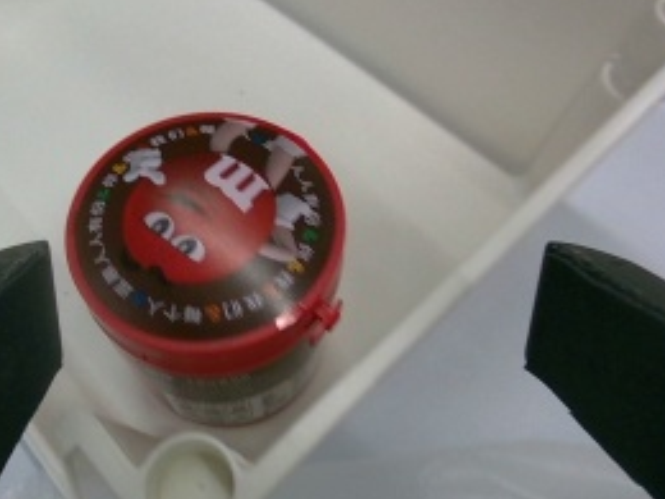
Seen from the camera, of point (239, 359) and point (653, 469) the further one is point (239, 359).
Of point (326, 19) and point (459, 208), the shallower in depth is point (459, 208).
In camera coordinates, point (216, 257) has a depth of 0.12 m.
The camera is separated from point (561, 415) by 0.18 m.
The depth of point (640, 142) is 0.25 m.
